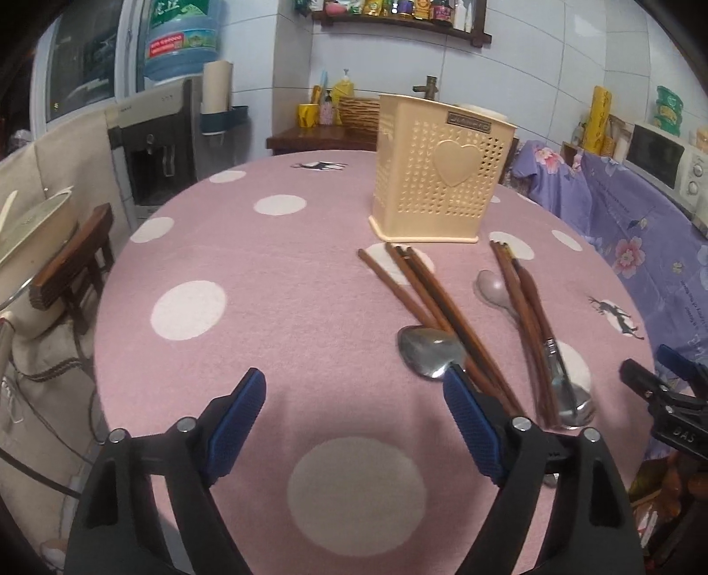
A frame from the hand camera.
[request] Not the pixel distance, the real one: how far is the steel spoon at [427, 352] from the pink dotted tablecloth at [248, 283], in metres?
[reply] 0.16
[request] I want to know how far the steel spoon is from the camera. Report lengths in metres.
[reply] 0.17
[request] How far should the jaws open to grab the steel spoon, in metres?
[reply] 0.05
